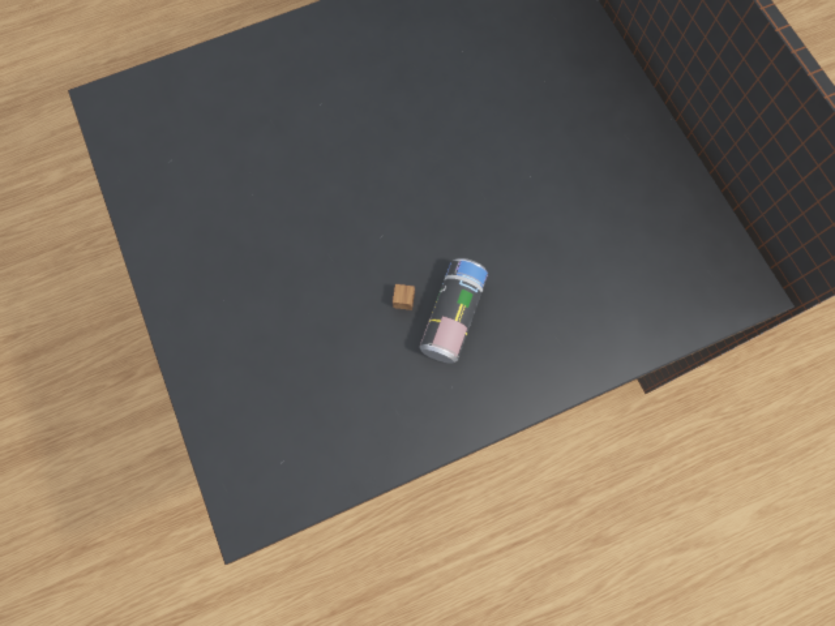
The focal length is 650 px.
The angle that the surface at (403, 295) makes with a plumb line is 89°.
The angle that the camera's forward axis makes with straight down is 17°.
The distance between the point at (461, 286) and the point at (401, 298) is 84 millimetres.
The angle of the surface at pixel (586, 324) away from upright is 90°.
